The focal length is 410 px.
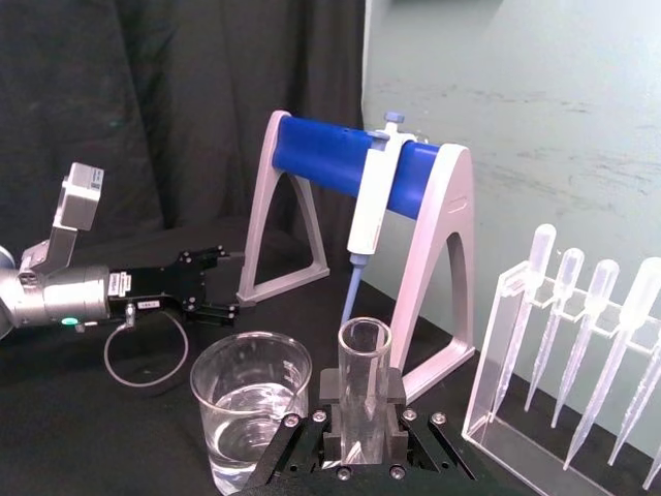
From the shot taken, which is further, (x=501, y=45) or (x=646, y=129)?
(x=501, y=45)

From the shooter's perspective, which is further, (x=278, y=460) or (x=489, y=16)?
(x=489, y=16)

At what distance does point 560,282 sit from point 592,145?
16.98 inches

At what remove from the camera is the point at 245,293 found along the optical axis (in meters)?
0.61

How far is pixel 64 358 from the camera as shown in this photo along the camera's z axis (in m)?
0.50

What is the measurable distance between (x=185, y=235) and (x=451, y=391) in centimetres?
60.3

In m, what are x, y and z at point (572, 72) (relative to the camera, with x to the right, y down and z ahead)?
(0.371, -0.269, 0.615)

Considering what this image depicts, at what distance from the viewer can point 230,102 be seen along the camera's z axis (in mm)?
832

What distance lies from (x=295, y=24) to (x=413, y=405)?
2.489ft

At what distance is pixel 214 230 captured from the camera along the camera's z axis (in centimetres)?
85.9

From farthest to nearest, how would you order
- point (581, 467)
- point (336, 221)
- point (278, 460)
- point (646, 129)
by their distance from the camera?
point (336, 221) → point (646, 129) → point (581, 467) → point (278, 460)

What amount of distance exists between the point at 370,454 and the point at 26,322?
1.275 feet

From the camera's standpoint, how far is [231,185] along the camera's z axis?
35.84 inches

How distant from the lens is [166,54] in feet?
2.44

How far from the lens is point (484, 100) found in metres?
0.74

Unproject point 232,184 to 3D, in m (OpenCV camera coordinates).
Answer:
(-0.216, -0.145, 0.912)

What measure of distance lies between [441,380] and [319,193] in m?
0.61

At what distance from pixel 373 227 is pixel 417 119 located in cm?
56.0

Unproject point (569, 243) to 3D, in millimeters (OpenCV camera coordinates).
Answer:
(408, -10, 686)

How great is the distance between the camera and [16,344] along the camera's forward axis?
0.52 metres

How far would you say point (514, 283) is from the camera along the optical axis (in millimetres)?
326

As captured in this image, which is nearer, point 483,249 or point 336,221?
point 483,249

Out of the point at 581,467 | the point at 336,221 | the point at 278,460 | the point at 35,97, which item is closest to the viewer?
the point at 278,460
